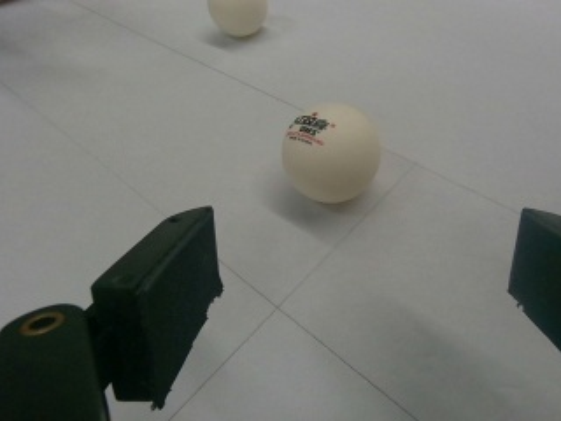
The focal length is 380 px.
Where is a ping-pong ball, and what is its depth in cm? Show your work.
Pixel: (330, 141)
Edge pixels: (331, 104), (331, 202)
Size in the image = 202 - 104 = 98 px
Real size ≈ 3.7 cm
Distance = focal length · real size / size in the image = 380 · 3.7 / 98 = 14.3 cm
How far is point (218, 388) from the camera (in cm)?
11.8
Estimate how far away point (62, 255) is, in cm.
15.4
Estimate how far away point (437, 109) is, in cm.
20.5
